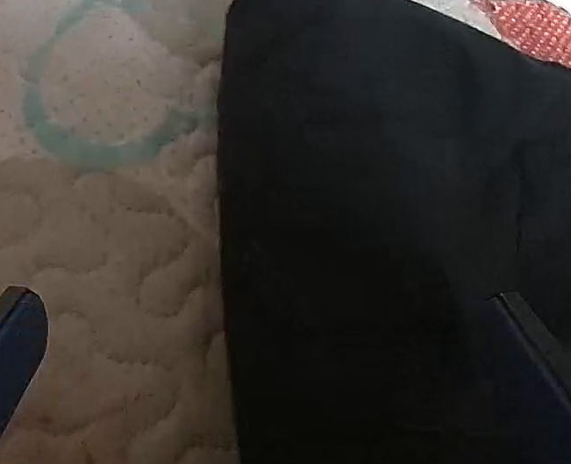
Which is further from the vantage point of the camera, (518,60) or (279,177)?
(518,60)

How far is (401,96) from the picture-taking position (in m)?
0.154

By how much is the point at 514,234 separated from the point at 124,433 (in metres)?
0.119

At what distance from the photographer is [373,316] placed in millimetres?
124

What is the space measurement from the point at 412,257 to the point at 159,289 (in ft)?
0.233

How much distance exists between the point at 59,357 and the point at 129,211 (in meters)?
0.050

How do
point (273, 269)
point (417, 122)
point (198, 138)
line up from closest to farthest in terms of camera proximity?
point (273, 269) < point (417, 122) < point (198, 138)

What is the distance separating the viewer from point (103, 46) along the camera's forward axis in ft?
0.624

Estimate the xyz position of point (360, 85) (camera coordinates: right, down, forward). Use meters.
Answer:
(0.022, -0.042, 0.152)

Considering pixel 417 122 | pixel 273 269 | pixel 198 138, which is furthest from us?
pixel 198 138

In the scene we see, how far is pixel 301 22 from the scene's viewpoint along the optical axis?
0.535 ft

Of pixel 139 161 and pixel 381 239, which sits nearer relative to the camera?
pixel 381 239

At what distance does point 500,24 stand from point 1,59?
0.252 metres

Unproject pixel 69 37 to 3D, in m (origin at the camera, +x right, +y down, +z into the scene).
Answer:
(-0.084, -0.074, 0.188)

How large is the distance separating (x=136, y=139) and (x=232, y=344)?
8.2 centimetres

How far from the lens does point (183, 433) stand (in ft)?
0.441

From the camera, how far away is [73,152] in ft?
0.540

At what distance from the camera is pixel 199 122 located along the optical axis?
18.5 cm

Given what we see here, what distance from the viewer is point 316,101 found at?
149mm

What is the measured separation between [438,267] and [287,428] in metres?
0.053

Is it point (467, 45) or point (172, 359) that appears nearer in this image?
point (172, 359)

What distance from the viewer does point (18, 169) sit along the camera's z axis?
0.156m

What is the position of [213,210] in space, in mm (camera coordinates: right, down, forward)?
(-23, -7, 170)
